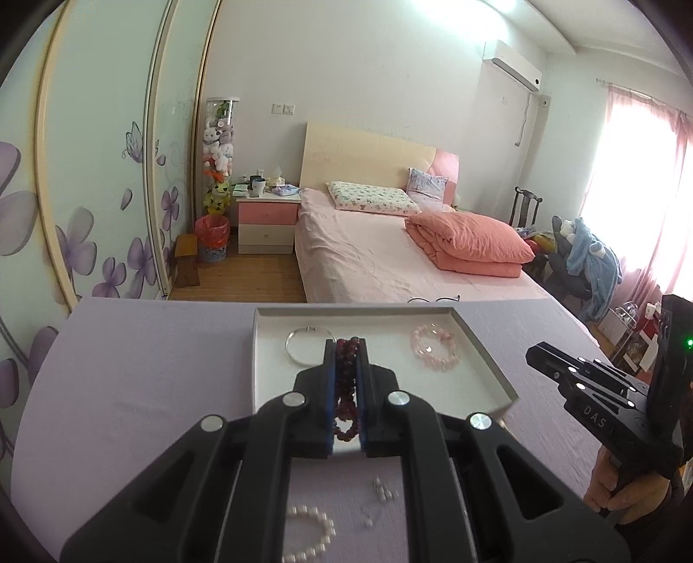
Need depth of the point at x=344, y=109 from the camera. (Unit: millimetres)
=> 1845 millimetres
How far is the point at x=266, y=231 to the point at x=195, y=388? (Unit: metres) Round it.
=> 1.77 metres
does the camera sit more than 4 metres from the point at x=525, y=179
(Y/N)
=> N
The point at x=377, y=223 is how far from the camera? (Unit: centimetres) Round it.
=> 172 centimetres
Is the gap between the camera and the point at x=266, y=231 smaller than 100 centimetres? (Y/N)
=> N
